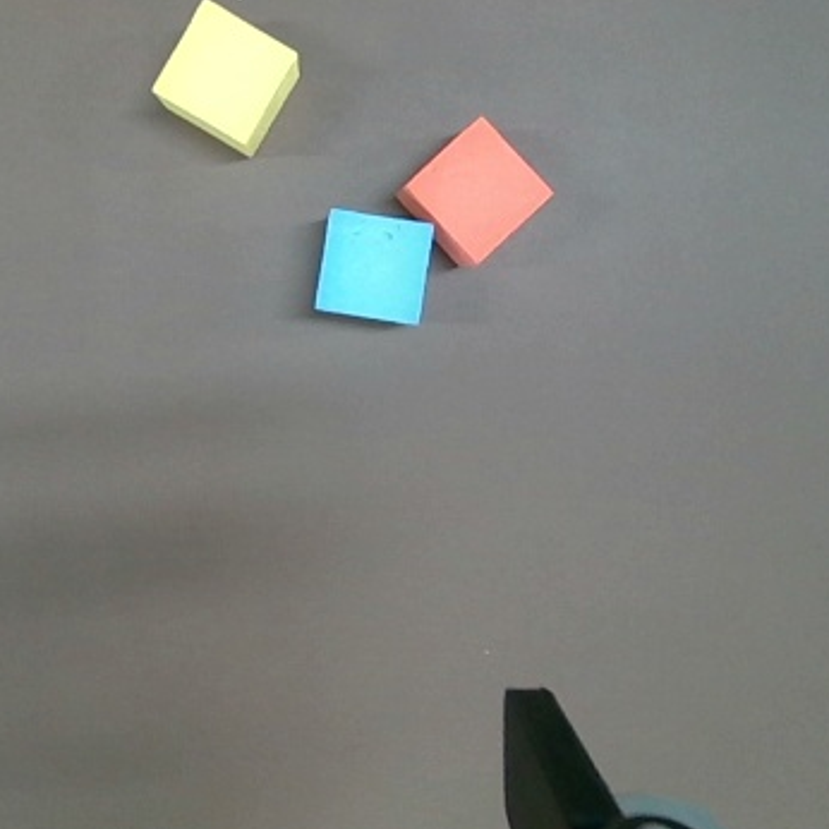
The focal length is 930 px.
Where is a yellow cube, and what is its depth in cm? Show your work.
Position in the image: (226, 80)
Endpoints: (177, 47), (278, 107)
Size in pixels = sqrt((278 - 177)^2 + (107 - 47)^2) = 117 px
Physical size ≈ 6.6 cm
Depth = focal length * physical size / size in pixels = 930 * 6.6 / 117 = 52.5 cm
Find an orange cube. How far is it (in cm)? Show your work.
Position in the image: (475, 192)
Endpoints: (436, 231), (517, 153)
Size in pixels = sqrt((517 - 436)^2 + (231 - 153)^2) = 112 px
Physical size ≈ 6.3 cm
Depth = focal length * physical size / size in pixels = 930 * 6.3 / 112 = 52.3 cm
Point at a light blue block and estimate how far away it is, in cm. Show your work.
Position in the image: (374, 264)
Endpoints: (322, 259), (428, 275)
Size in pixels = sqrt((428 - 322)^2 + (275 - 259)^2) = 107 px
Physical size ≈ 6.2 cm
Depth = focal length * physical size / size in pixels = 930 * 6.2 / 107 = 53.9 cm
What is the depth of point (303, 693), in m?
0.614
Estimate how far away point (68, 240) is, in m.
0.592
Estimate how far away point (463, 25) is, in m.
0.574
